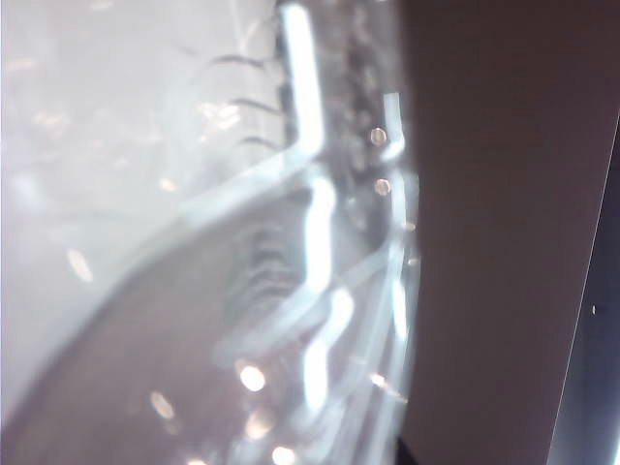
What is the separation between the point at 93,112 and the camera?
342mm

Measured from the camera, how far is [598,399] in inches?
99.59

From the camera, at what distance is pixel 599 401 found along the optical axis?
8.282 ft

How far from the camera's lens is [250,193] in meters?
0.473

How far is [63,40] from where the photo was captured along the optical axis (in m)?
0.316

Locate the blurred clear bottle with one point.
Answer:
(290, 242)

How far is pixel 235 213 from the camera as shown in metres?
0.458
